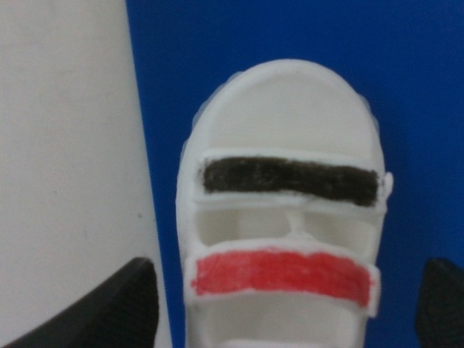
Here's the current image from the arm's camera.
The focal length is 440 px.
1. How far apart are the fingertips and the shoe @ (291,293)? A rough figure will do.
It's 17 millimeters.
